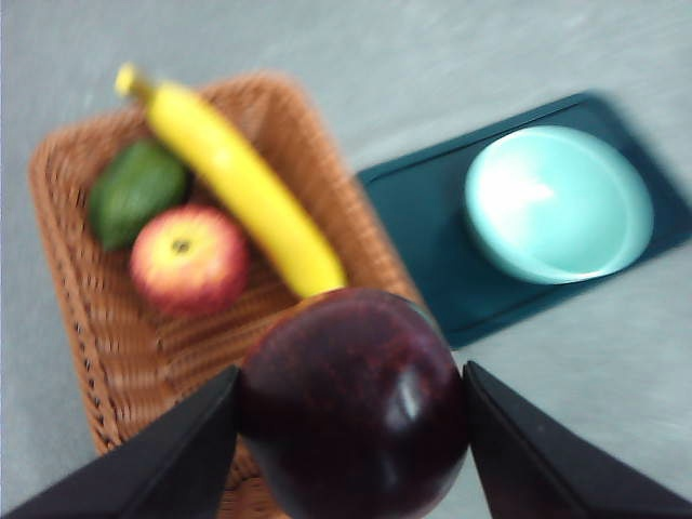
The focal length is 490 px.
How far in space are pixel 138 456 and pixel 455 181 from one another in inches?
14.32

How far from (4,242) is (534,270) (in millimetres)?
385

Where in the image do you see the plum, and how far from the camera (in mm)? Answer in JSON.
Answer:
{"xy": [356, 403], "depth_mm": 100}

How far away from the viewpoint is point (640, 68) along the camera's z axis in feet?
1.562

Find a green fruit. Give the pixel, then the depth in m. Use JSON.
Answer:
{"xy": [135, 191], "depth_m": 0.316}

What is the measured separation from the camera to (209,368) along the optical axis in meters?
0.328

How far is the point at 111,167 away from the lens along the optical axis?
1.072ft

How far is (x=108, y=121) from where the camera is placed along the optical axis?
337 millimetres

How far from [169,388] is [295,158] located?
18.3 centimetres

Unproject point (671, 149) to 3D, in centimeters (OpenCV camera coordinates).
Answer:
(28.4, -9.9, 44.1)

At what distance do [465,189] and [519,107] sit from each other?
106 millimetres

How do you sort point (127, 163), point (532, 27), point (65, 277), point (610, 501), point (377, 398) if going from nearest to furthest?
point (610, 501) → point (377, 398) → point (65, 277) → point (127, 163) → point (532, 27)

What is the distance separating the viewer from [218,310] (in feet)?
1.025

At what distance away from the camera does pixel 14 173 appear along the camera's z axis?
1.268 feet

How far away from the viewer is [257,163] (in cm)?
34.3

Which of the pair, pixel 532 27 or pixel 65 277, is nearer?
pixel 65 277

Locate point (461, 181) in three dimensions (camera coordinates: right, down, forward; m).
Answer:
(0.089, -0.066, 0.410)

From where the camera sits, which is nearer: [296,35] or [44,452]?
[44,452]

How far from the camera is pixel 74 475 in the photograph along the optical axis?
77 millimetres
